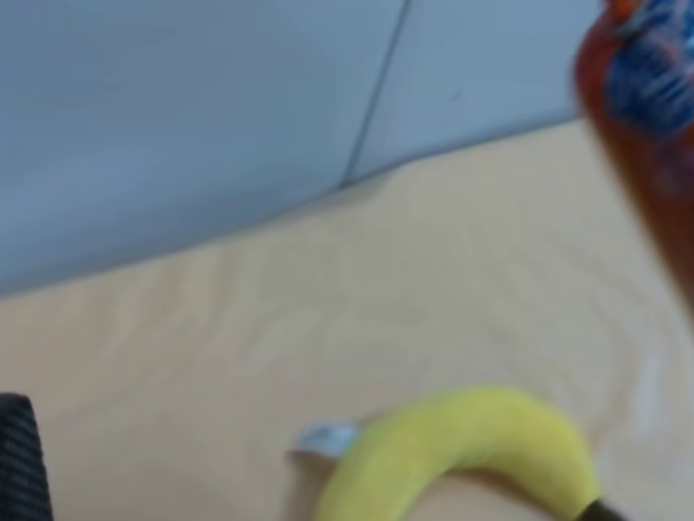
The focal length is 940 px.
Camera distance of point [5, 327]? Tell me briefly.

Point [5, 327] is at a depth of 53.6 centimetres.

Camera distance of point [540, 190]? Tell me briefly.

Point [540, 190] is at a depth of 70.5 centimetres.

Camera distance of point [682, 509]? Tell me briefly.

Point [682, 509] is at a depth of 56.0 centimetres.

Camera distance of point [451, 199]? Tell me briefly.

Point [451, 199] is at a depth of 67.8 centimetres.

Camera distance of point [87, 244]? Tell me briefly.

Point [87, 244] is at a depth of 58.5 centimetres.

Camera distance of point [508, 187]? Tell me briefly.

Point [508, 187] is at a depth of 70.0 centimetres.

